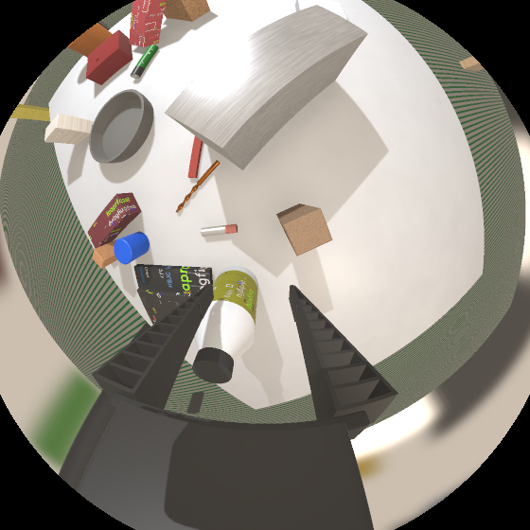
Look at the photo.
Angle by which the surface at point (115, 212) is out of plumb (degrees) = 90 deg
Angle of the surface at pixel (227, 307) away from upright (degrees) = 2 deg
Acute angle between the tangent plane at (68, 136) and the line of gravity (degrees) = 0 deg
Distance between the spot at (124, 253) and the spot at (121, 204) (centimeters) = 6 centimetres
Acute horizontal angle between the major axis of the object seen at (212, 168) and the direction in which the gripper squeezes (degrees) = 46 deg
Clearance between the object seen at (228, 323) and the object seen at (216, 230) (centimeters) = 4 centimetres
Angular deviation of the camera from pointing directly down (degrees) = 21 deg
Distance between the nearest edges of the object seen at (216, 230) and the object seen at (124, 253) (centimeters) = 9 centimetres
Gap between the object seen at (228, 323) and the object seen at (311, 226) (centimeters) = 7 centimetres
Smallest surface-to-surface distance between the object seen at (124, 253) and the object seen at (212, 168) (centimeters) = 6 centimetres
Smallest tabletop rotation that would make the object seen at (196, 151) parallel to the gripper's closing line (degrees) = 81 deg
